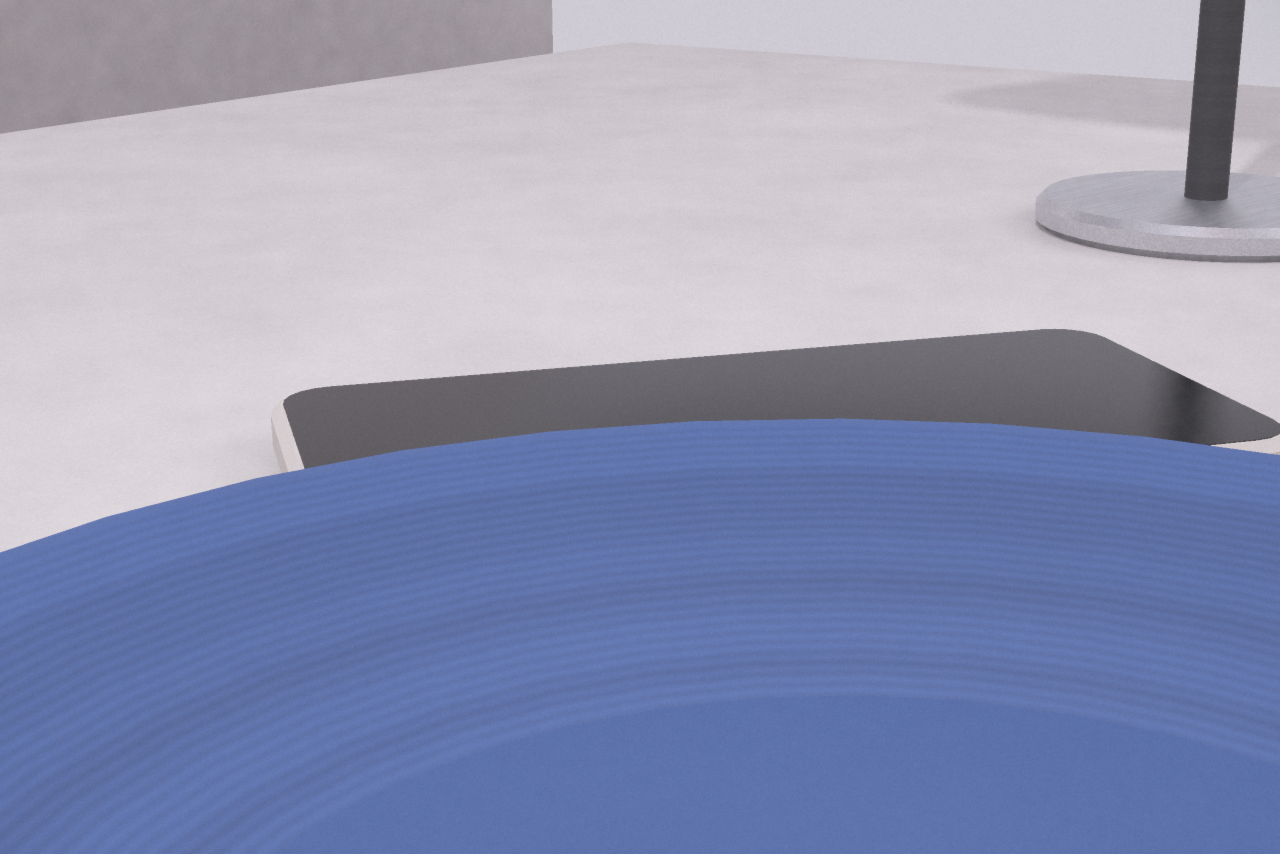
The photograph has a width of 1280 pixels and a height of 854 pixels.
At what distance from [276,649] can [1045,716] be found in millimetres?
82

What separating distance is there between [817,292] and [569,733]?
0.722 feet

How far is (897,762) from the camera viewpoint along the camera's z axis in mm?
187

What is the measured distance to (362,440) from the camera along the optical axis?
27.5cm

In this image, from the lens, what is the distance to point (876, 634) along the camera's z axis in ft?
0.686

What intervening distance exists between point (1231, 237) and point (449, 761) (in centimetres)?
29.1

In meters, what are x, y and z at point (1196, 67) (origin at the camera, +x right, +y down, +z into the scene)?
(0.136, -0.088, 0.451)

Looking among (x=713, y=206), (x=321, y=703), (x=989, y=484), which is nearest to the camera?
(x=321, y=703)

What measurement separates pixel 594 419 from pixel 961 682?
0.318 feet

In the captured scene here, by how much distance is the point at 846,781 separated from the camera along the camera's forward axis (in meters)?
0.183

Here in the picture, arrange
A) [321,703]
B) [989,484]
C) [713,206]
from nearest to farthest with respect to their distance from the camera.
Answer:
[321,703], [989,484], [713,206]

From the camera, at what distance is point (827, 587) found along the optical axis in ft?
0.707

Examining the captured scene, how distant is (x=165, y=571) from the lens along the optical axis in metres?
0.201

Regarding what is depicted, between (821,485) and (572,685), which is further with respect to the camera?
(821,485)

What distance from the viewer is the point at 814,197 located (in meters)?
0.507

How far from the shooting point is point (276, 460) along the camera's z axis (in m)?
0.292

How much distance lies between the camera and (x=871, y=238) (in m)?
0.454

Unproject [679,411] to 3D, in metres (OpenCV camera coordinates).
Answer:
(0.006, -0.002, 0.288)

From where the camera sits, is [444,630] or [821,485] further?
[821,485]

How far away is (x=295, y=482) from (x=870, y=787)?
0.259 feet

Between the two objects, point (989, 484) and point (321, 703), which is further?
point (989, 484)

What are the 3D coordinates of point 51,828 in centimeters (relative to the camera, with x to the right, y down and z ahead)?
(-5.2, 3.6, 16.4)

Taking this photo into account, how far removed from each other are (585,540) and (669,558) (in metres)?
0.010
